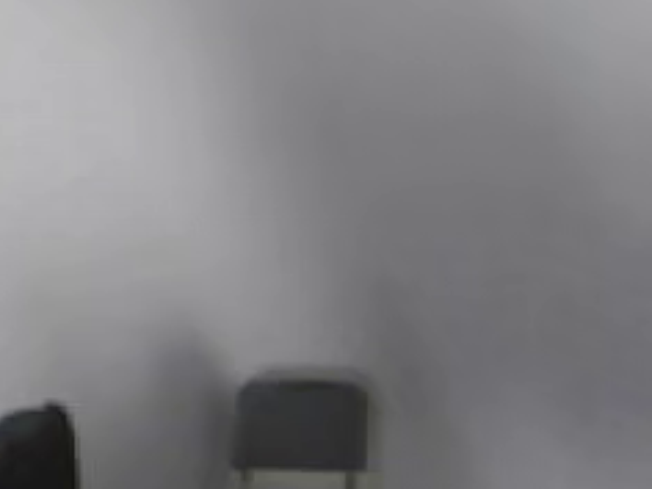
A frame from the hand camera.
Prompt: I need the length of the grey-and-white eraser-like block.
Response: Estimated 0.015 m.

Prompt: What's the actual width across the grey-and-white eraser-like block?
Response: Approximately 0.010 m.

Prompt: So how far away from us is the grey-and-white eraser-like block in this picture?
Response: 0.154 m, roughly.

